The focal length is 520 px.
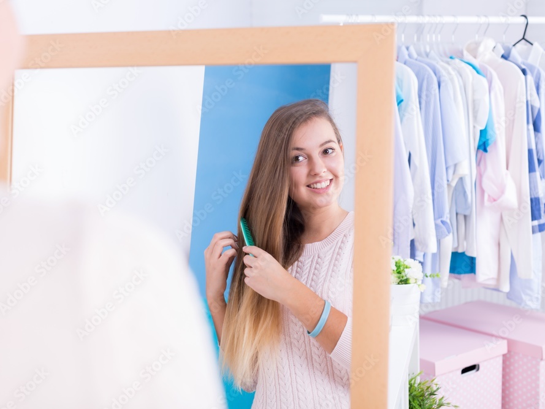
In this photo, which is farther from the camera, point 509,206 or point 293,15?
point 293,15

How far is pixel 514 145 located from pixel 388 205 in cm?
120

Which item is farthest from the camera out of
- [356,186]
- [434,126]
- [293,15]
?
[293,15]

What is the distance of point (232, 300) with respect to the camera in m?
0.66

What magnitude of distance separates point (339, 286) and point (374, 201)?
0.11 metres

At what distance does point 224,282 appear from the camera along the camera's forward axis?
2.18 ft

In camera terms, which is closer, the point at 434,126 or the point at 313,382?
the point at 313,382

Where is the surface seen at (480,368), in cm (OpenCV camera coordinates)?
(66, 52, 165)

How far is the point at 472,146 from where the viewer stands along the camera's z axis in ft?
5.22

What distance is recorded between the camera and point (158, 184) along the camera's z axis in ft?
2.20

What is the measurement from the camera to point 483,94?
5.13 feet

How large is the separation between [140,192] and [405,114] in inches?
40.4

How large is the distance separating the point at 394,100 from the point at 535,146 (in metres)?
1.21

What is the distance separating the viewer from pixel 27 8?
2.97ft

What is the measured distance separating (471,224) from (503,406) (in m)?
0.68

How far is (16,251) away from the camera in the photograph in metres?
0.70

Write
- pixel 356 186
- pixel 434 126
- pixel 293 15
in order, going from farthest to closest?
pixel 293 15 > pixel 434 126 > pixel 356 186

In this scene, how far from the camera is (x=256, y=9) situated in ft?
7.20

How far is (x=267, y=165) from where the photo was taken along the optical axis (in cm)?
65

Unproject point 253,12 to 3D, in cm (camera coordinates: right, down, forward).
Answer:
(-8, -81, 220)

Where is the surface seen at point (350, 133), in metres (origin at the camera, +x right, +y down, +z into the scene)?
(0.09, -0.09, 0.63)

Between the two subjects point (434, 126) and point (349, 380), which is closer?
point (349, 380)

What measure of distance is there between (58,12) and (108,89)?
1.32 ft
